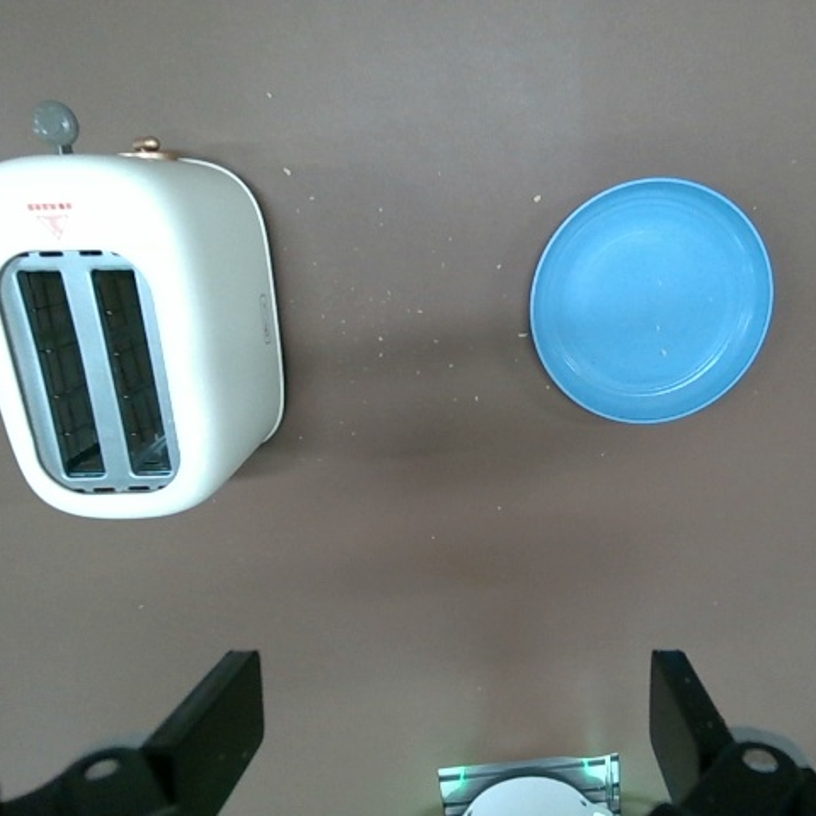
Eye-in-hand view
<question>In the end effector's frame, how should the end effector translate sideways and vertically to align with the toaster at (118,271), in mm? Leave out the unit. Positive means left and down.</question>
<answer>+218, -128</answer>
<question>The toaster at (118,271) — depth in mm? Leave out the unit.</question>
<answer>391</answer>
